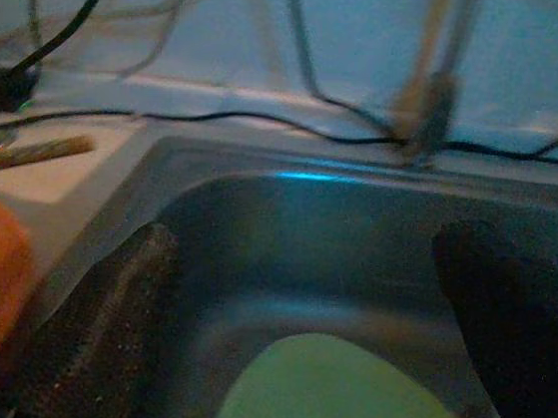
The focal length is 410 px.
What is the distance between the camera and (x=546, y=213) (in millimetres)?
383

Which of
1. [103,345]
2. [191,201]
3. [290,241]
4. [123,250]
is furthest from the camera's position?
[290,241]

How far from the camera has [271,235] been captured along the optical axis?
39.1cm

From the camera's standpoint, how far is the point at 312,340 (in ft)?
1.295

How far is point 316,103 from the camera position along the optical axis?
429 mm

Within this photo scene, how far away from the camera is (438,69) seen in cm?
38.4

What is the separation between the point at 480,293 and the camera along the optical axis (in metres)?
0.081

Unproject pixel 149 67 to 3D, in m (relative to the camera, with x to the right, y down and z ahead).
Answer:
(-0.136, -0.149, 0.423)

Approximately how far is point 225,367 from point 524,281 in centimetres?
33.5

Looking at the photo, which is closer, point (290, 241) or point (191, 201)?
point (191, 201)

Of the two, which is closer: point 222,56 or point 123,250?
point 123,250

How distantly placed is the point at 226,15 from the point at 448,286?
36.7cm

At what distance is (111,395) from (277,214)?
322mm

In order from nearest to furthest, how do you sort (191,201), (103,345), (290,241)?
1. (103,345)
2. (191,201)
3. (290,241)

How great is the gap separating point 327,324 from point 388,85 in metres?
0.255

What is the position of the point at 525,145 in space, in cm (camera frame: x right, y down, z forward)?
(27.7, -7.2, 45.3)

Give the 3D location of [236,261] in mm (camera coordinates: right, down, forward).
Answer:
(-42, 51, 388)

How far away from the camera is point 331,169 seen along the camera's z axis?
38.8cm

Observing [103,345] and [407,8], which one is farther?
[407,8]

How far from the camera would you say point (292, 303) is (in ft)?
1.382

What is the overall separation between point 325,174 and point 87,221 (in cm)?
20.9

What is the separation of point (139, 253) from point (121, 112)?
381mm

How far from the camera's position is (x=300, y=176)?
37.5cm
